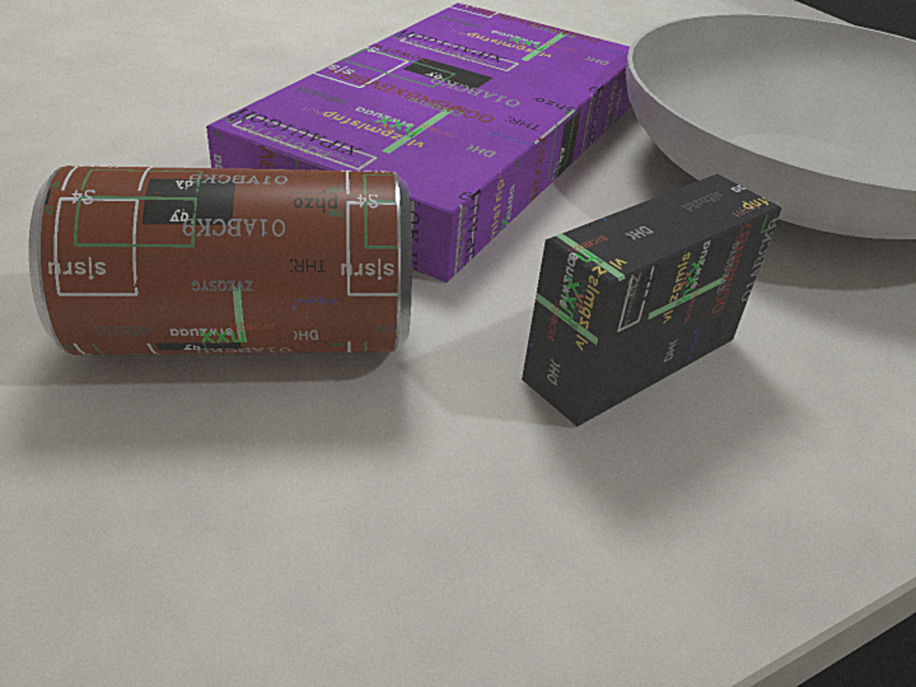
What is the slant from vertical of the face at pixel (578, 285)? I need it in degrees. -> ~0 deg.
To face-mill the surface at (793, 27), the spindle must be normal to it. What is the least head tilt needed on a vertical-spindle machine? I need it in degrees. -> ~84 deg.
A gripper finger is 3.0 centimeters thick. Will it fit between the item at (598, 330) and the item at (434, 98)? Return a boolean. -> True
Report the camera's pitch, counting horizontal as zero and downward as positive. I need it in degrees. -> ~39 deg.
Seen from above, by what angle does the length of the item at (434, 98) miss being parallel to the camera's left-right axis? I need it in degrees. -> ~61 deg.
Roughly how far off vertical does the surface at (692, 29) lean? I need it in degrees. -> ~8 deg.
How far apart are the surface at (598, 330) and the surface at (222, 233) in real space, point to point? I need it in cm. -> ~12.5 centimeters.
